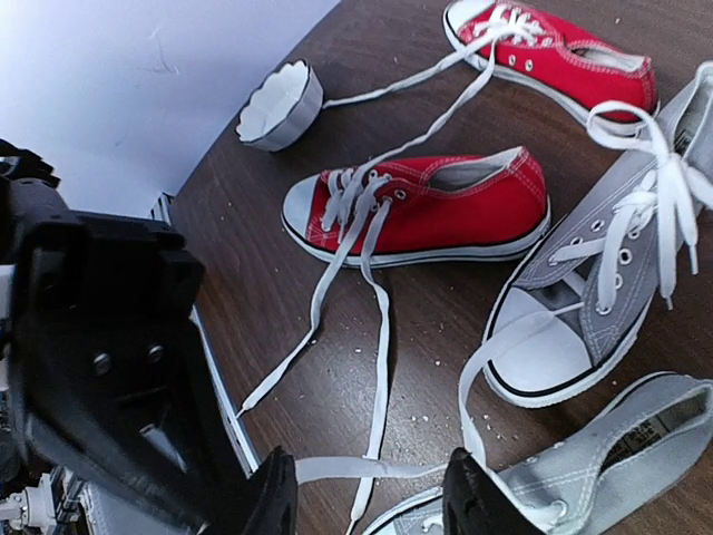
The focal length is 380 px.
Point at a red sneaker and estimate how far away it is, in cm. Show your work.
Pixel: (449, 206)
Edges: (409, 160), (420, 261)
Span in the image = sqrt((420 - 409)^2 + (261 - 160)^2) = 102 px
Real span: about 7.7 cm
Distance from the camera = focal length * real span / span in the image = 380 * 7.7 / 102 = 28.7 cm
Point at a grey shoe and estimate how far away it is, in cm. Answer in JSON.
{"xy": [595, 272], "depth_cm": 18.2}
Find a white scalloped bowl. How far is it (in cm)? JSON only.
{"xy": [283, 106], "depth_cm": 45.2}
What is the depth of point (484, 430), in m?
0.231
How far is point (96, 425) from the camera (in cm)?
7.4
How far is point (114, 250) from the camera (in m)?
0.101
